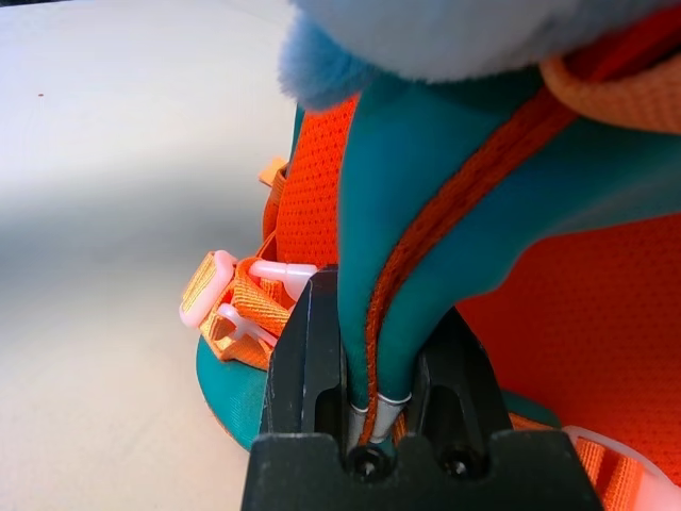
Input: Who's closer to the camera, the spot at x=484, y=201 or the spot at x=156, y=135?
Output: The spot at x=484, y=201.
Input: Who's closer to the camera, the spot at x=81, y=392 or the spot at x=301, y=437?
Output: The spot at x=301, y=437.
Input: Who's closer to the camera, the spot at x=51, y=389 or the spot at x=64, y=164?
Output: The spot at x=51, y=389.
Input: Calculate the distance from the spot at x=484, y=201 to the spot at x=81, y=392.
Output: Approximately 0.224 m.
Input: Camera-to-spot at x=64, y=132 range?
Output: Approximately 0.376 m.
